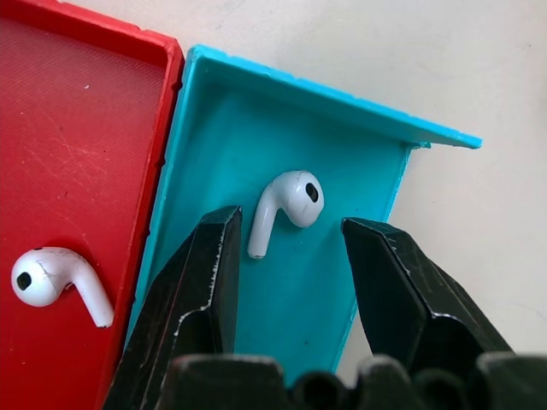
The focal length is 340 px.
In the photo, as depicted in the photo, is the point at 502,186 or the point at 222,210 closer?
the point at 222,210

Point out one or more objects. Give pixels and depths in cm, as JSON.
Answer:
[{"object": "earbuds", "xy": [291, 195], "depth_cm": 9.2}]

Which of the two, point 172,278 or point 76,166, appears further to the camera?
point 76,166

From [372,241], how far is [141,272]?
5.7 cm

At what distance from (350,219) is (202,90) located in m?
0.057

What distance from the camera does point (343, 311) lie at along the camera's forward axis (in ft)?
0.366

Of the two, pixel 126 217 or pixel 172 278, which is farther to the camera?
pixel 126 217

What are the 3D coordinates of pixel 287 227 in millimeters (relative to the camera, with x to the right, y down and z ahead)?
(6, 8, 105)

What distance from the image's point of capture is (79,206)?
96mm

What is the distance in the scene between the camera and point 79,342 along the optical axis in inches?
3.99

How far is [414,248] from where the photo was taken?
75 mm

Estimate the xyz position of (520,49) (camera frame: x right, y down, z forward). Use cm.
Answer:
(8.6, -5.3, 11.4)

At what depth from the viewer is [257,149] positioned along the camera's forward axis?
0.327ft

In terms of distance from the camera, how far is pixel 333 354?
0.369ft

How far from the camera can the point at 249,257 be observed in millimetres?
105

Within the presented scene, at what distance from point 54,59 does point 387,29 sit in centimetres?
9.7

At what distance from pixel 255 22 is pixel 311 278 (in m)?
0.080

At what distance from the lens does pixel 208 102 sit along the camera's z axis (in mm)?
94
